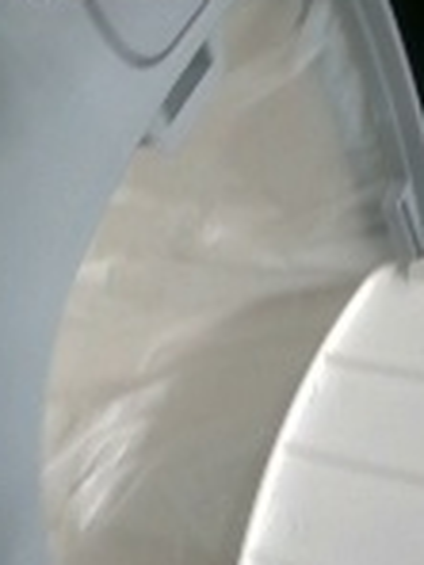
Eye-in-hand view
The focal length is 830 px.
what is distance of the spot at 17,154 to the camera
approximately 11.0 cm
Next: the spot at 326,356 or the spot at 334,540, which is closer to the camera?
the spot at 334,540
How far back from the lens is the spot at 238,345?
approximately 27.3 cm
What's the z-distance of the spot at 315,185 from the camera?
approximately 26.8 cm
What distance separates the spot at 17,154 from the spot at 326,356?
approximately 16.1 cm
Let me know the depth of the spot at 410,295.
approximately 26.1 cm
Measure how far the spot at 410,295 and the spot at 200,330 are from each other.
approximately 7.1 cm
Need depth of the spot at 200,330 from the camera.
approximately 28.5 cm
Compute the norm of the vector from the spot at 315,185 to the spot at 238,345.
approximately 5.8 cm
